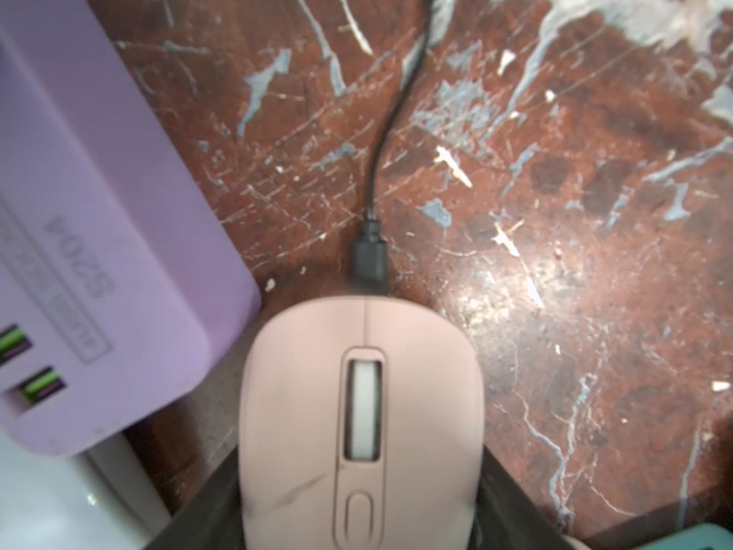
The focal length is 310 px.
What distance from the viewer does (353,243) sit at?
82mm

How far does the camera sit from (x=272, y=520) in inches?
2.54

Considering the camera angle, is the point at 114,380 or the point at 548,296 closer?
the point at 114,380

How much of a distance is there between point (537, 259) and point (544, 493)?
0.253 ft

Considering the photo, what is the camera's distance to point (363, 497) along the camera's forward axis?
64 mm

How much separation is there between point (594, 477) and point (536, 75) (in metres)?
0.118

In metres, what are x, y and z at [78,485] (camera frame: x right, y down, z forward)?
(-0.072, 0.049, 0.076)

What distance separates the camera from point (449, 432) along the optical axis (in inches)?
2.65

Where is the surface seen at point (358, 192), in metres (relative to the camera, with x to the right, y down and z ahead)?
(-0.002, -0.020, 0.082)

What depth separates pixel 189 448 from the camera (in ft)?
0.328

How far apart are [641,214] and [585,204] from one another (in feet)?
0.052

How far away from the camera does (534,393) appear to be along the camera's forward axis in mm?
98

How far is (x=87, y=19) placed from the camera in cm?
6.7

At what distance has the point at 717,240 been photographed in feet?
0.287

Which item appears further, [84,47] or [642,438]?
[642,438]

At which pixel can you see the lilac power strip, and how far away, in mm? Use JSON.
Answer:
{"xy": [65, 286], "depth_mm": 55}

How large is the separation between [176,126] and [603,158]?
11.0 centimetres
